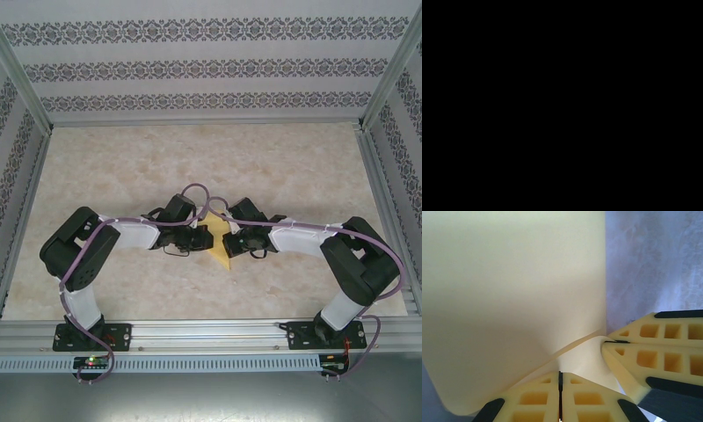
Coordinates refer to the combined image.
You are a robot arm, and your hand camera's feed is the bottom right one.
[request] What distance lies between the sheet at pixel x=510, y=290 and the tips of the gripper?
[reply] Approximately 2.2 in
